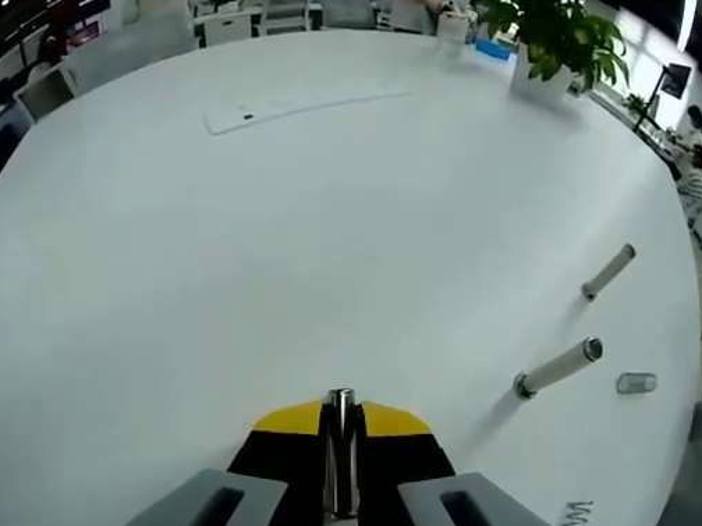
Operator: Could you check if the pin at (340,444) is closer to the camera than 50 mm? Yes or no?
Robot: No.
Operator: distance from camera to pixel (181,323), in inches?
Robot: 5.6 in.
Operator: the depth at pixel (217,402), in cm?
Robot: 12.0 cm.
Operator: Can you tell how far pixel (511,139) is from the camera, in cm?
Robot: 33.0 cm.
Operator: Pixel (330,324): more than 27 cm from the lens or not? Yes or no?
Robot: No.
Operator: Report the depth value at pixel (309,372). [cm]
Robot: 13.6 cm.
